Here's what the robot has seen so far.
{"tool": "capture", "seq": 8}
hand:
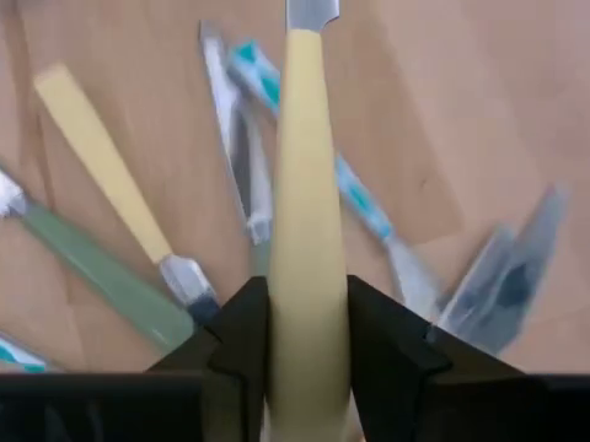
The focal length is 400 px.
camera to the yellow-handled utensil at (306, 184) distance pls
3.8 in
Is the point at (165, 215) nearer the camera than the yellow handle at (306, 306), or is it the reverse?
The yellow handle at (306, 306)
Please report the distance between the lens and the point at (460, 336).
7.3 in
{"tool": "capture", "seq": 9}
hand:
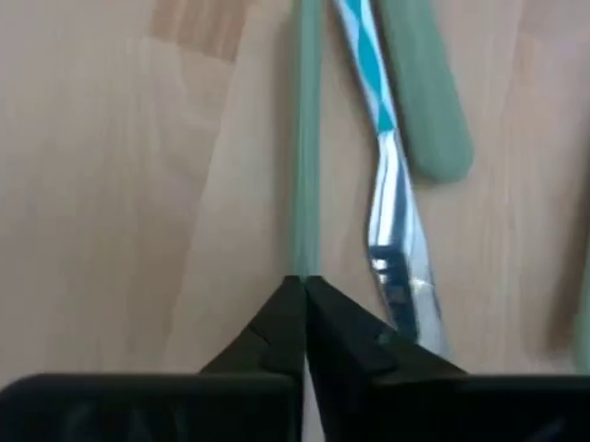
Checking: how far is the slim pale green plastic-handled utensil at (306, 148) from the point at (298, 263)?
1.4 in
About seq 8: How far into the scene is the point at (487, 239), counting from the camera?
7.8 in
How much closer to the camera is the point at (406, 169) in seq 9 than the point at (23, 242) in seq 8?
2.1 in
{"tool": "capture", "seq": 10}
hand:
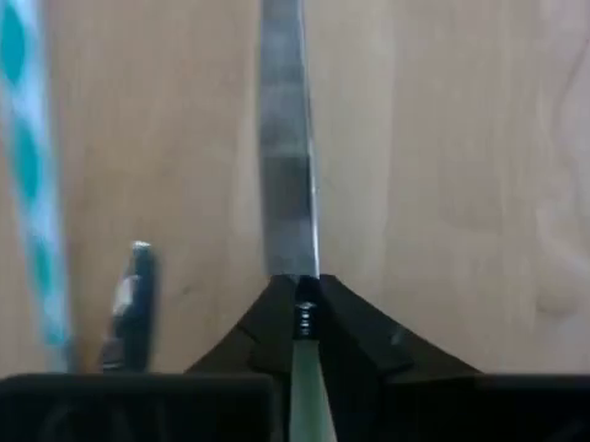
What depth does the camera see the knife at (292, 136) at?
4.5 in
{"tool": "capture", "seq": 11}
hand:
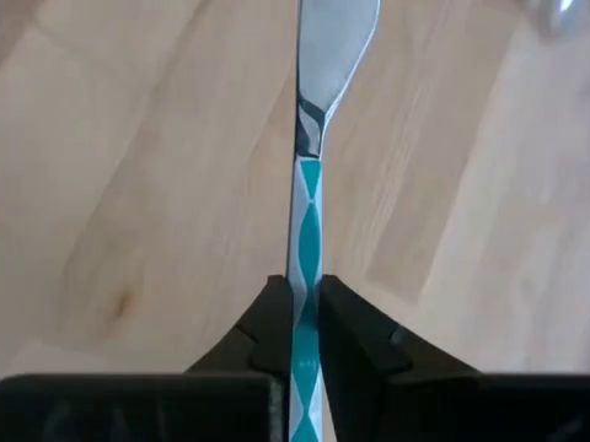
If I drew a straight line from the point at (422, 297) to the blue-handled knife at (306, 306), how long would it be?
6.4 in
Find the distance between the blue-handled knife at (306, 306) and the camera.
3.8 in
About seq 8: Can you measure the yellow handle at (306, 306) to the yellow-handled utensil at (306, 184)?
1.2 in
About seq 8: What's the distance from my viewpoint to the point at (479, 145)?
8.2 in
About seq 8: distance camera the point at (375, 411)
3.1 in
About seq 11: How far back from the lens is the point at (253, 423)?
1.4 in
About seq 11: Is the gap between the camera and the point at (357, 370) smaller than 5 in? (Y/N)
Y
